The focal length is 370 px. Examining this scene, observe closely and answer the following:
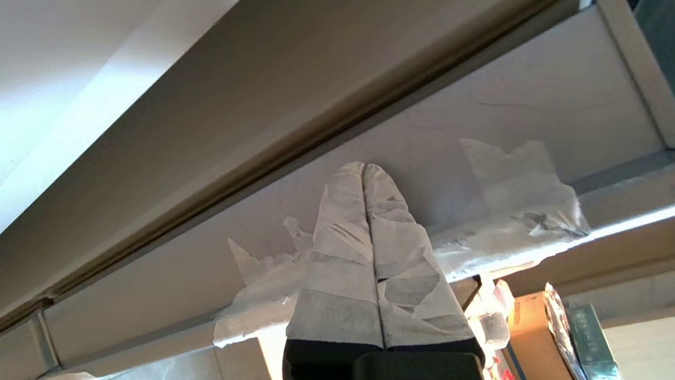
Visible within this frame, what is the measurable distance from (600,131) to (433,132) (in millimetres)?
51

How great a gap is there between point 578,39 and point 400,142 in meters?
0.063

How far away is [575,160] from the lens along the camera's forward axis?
0.394ft

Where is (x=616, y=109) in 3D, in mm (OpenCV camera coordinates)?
(86, -25, 116)

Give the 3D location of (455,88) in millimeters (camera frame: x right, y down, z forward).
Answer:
(40, -35, 126)

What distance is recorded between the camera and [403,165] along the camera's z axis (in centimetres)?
13.6

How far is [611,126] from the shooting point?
0.117 m

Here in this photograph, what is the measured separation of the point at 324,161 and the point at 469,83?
0.060 m

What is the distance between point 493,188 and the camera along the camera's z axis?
0.131m

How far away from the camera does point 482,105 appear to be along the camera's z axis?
0.123 meters

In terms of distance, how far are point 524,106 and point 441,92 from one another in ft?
0.086

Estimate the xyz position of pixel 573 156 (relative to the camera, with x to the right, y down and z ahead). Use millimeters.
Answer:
(76, -11, 120)

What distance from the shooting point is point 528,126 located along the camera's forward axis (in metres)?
0.121

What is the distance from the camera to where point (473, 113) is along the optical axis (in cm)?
12.5

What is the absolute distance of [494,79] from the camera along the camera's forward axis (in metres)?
0.122

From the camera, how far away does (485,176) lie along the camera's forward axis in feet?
0.427
